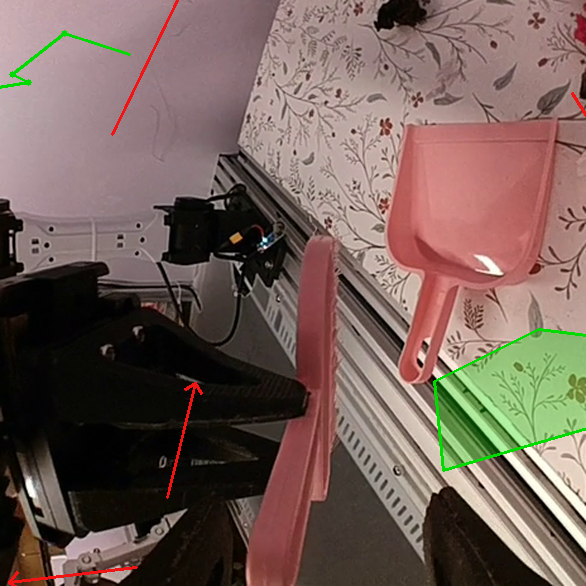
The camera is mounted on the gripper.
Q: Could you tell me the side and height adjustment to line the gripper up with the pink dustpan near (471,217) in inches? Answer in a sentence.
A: For the TCP to aim directly at the pink dustpan near (471,217), the required in-plane correction is 4 inches to the right and 0 inches up.
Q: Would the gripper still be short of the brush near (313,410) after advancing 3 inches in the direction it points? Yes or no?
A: no
